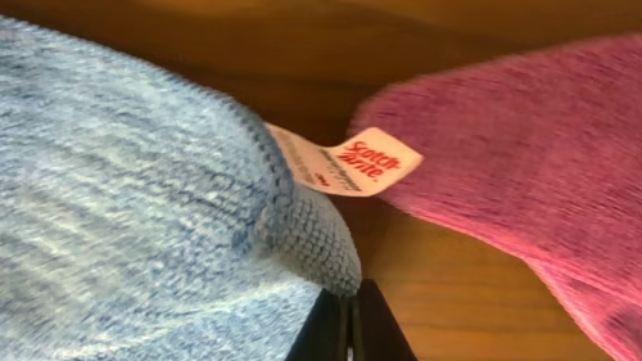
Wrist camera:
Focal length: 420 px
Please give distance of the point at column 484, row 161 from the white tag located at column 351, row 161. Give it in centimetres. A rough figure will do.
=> Approx. 4 centimeters
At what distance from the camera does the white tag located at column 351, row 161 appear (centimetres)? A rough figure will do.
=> Approx. 13 centimeters
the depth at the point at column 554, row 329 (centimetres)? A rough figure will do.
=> Approx. 14 centimeters
